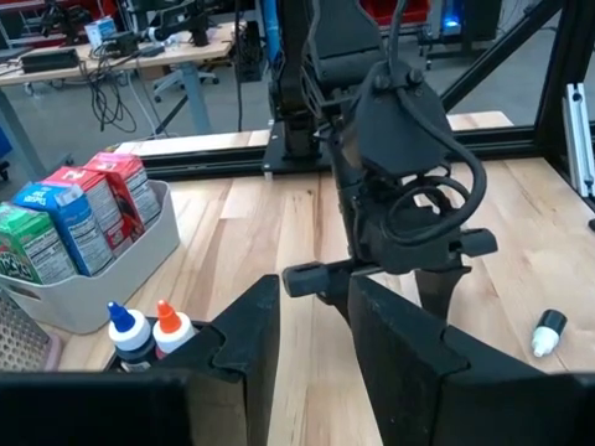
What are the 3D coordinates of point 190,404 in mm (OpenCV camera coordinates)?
(-10, 16, 35)

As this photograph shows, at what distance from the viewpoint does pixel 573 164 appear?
1.812 ft

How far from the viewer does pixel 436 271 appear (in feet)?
1.111

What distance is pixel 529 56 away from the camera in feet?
12.050

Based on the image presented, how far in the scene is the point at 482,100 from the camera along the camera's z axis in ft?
9.795

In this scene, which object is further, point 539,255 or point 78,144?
point 78,144

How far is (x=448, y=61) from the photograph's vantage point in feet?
12.757

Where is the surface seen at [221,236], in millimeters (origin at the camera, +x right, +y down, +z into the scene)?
(-103, 18, 538)

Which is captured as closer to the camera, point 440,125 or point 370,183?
point 440,125

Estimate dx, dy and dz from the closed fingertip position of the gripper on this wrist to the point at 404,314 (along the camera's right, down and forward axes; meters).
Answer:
(0.016, -0.002, -0.030)

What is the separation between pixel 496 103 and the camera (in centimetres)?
291.7

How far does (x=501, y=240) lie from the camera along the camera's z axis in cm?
47.3

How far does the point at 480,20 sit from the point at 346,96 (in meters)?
4.060

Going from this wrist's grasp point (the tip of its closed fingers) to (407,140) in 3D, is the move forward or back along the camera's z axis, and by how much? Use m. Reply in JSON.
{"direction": "forward", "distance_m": 0.151}

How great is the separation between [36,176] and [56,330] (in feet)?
9.153

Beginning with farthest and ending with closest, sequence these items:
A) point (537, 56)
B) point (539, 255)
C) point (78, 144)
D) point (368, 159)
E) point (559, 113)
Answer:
point (537, 56) → point (78, 144) → point (559, 113) → point (539, 255) → point (368, 159)

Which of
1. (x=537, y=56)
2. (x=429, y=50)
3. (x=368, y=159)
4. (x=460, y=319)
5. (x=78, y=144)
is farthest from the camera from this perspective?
(x=429, y=50)

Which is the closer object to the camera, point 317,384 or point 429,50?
point 317,384

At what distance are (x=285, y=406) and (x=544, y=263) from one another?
31.3 centimetres

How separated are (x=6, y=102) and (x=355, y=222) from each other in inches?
116.17

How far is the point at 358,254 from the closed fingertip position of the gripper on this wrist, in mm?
233

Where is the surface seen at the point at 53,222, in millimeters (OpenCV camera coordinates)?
(-250, -1, 398)

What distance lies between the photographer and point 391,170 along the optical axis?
25.8 cm

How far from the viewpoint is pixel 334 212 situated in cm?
55.7

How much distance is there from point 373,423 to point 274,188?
386mm

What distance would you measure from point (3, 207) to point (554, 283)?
56.9 cm

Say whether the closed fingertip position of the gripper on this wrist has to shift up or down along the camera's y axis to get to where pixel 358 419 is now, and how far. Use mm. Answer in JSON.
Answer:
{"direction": "down", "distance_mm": 136}
